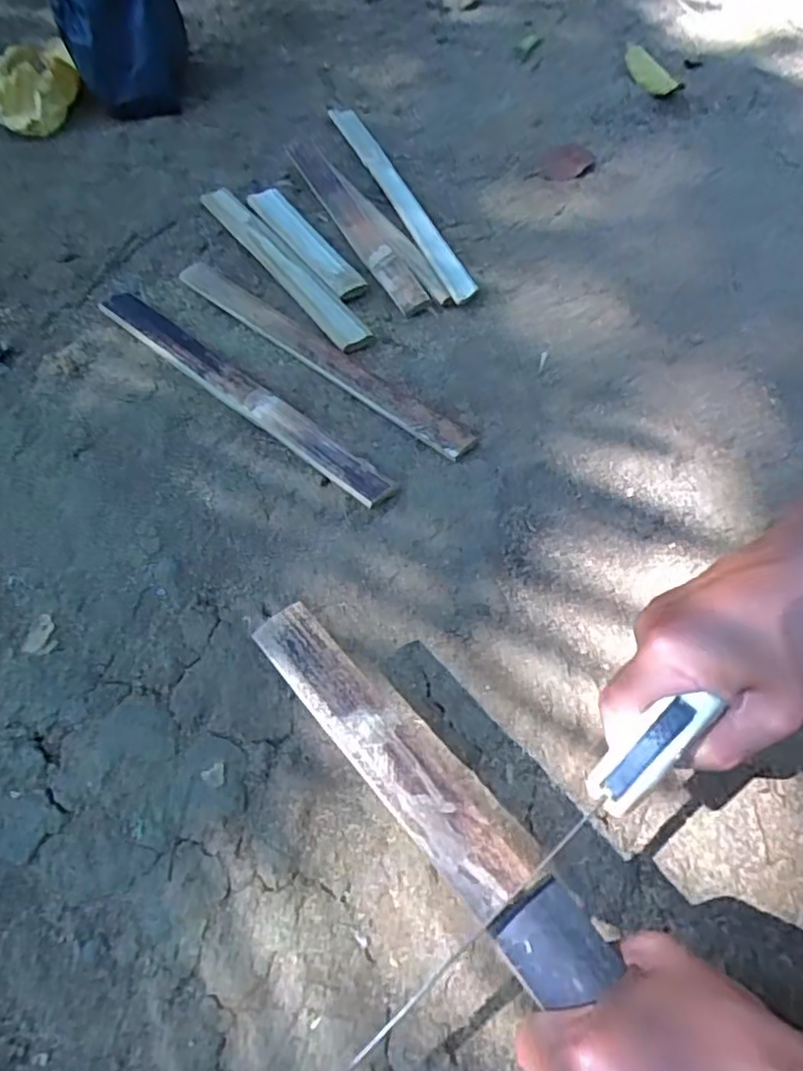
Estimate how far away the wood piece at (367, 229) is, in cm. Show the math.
Opposite edges: (297, 142), (419, 311)
Actual size ≈ 23.7 cm
Size in the image = sqrt((419 - 297)^2 + (311 - 142)^2) = 208 px
Focal length ≈ 670 px
Distance from the camera = focal length * actual size / size in the image = 670 * 23.7 / 208 = 76.3 cm
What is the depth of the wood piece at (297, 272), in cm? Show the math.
Opposite edges: (210, 192), (362, 347)
Actual size ≈ 23.4 cm
Size in the image = sqrt((362 - 210)^2 + (347 - 192)^2) = 217 px
Distance from the camera = focal length * actual size / size in the image = 670 * 23.4 / 217 = 72.2 cm
